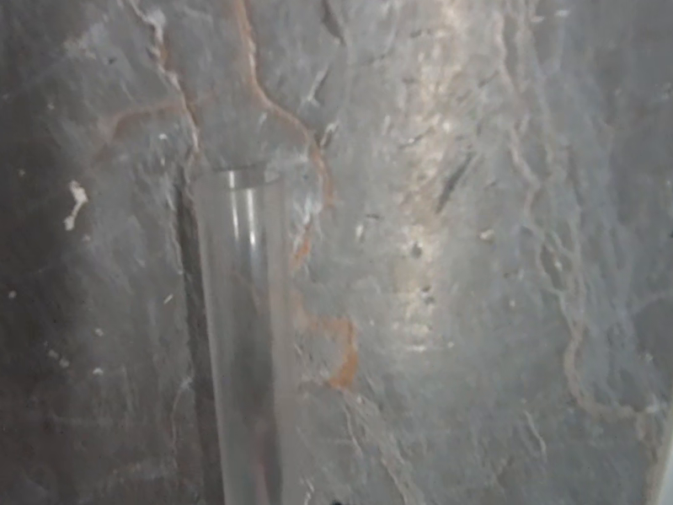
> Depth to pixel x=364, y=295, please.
4 in
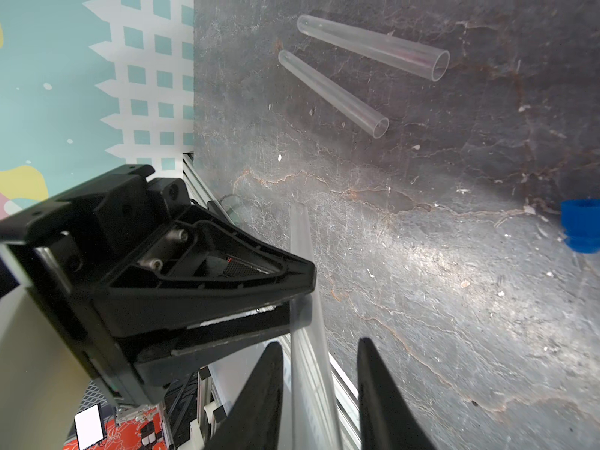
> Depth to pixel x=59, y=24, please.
17 in
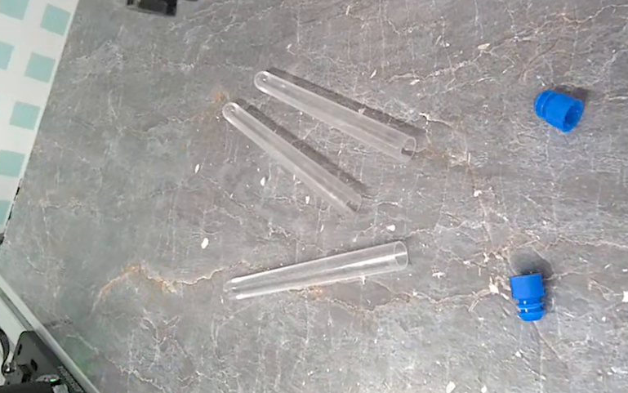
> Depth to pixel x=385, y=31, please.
14 in
